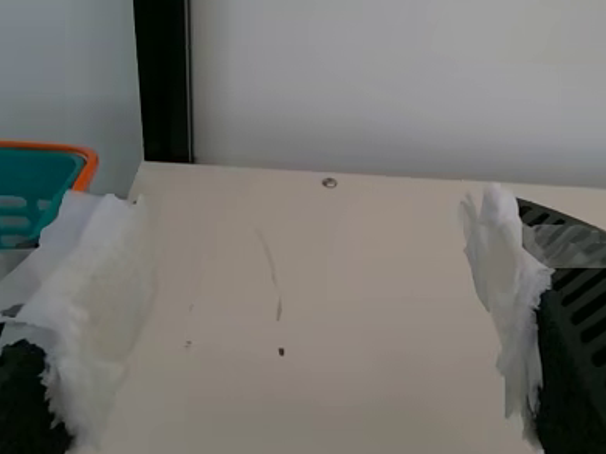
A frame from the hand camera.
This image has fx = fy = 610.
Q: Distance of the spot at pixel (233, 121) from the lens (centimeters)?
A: ~59.0 centimetres
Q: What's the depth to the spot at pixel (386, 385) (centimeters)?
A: ~37.0 centimetres
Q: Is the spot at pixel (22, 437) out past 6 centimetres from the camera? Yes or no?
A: yes
